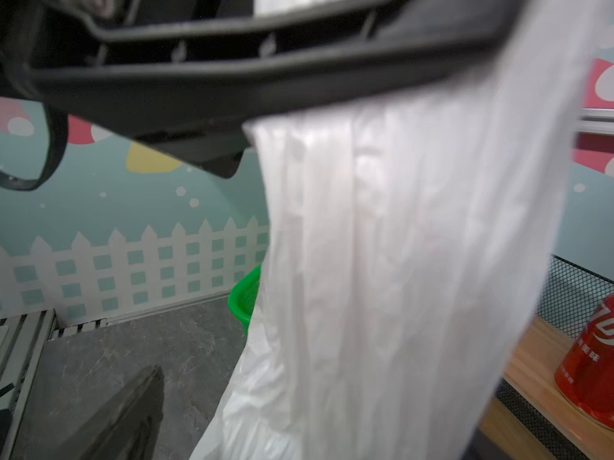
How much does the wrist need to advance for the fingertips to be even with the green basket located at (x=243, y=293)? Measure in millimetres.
340 mm
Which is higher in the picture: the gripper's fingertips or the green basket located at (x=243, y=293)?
the green basket located at (x=243, y=293)
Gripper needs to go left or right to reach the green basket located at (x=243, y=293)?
left
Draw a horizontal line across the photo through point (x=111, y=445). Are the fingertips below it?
no
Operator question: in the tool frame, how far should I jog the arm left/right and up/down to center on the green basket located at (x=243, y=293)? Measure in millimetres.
left by 61 mm and down by 238 mm
